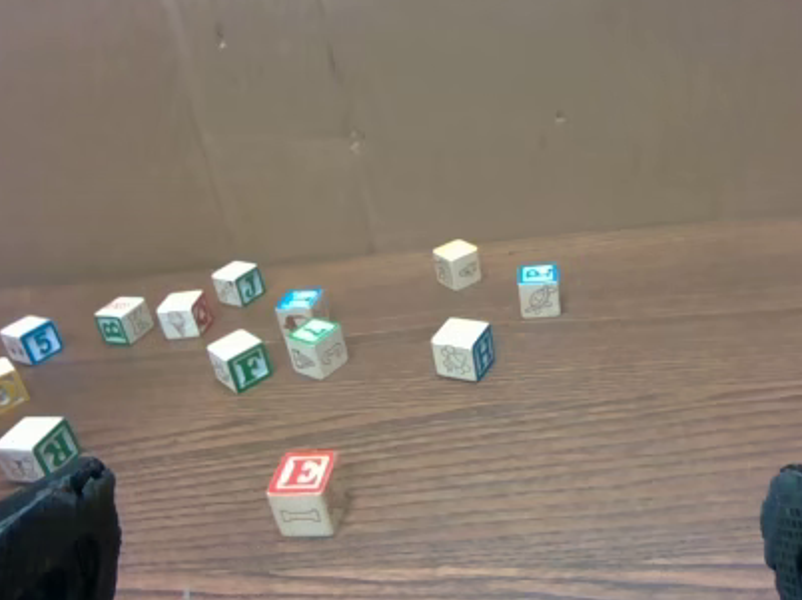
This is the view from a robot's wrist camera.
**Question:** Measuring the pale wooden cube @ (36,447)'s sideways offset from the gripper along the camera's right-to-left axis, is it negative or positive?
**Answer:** Positive.

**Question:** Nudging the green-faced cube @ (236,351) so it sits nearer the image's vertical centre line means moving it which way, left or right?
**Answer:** Right.

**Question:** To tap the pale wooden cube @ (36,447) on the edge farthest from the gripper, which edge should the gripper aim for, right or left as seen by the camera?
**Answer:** Left.

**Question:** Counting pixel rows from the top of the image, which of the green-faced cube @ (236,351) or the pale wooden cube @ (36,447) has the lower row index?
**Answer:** The green-faced cube.

